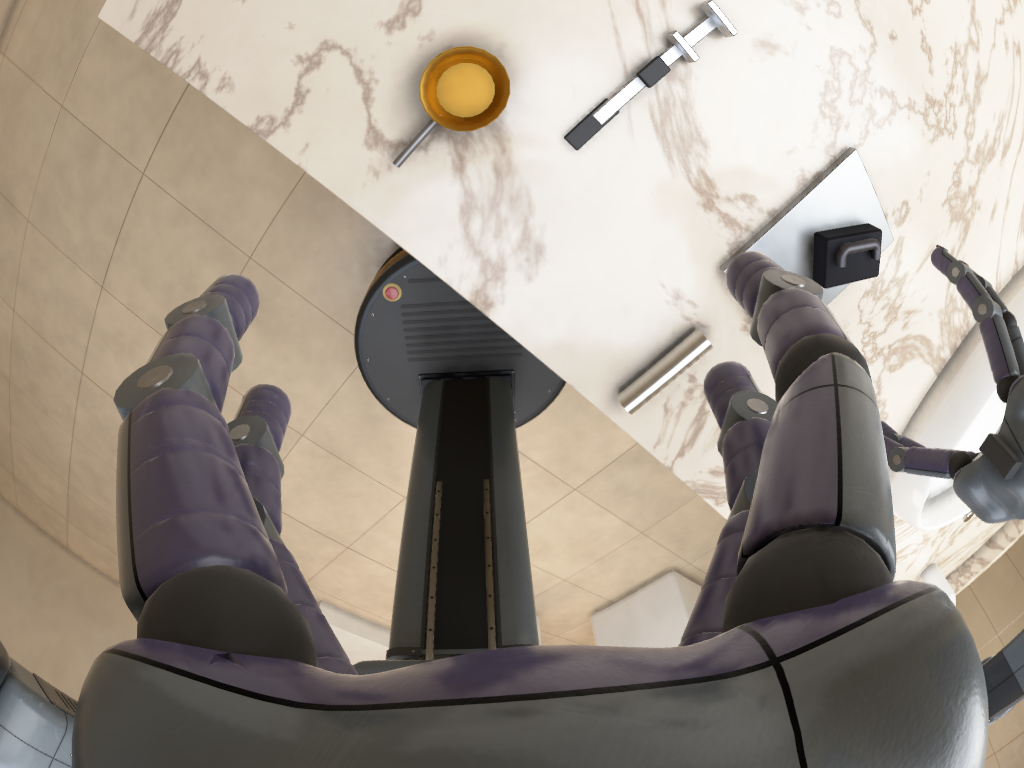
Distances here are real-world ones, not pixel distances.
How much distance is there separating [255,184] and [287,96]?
3.379 ft

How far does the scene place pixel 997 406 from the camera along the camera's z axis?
0.60 m

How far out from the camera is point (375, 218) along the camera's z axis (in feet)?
1.32

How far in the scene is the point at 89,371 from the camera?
1410mm

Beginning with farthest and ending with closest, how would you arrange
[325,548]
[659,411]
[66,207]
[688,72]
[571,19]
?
1. [325,548]
2. [66,207]
3. [659,411]
4. [688,72]
5. [571,19]

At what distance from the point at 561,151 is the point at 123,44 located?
155.7cm

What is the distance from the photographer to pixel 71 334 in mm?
1308

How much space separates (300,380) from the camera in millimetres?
1516

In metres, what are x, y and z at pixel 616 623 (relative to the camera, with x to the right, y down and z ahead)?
(0.586, 1.343, 2.331)

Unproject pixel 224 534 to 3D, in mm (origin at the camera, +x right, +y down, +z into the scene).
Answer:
(-35, 18, 48)

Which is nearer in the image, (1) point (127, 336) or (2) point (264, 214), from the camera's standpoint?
(2) point (264, 214)

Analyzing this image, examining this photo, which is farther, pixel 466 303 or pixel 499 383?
pixel 499 383

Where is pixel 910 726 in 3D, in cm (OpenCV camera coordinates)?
(3.1, 2.6, 1.9)

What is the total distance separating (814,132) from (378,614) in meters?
2.83

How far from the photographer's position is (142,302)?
1.29m

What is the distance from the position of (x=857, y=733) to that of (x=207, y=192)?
1579 mm

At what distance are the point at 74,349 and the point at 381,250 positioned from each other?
148.6 cm

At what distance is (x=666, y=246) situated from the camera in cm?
43.5

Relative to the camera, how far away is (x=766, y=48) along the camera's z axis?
31.8 centimetres

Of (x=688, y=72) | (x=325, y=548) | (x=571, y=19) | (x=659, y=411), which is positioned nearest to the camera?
(x=571, y=19)

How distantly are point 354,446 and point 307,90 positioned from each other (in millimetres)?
1511

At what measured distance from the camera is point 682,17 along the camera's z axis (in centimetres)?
30.7

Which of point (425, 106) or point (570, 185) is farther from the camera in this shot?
point (570, 185)
